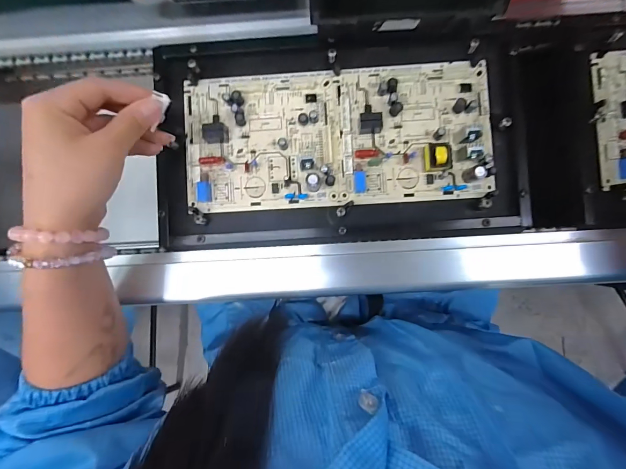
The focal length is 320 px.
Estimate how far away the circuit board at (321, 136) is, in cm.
29.6
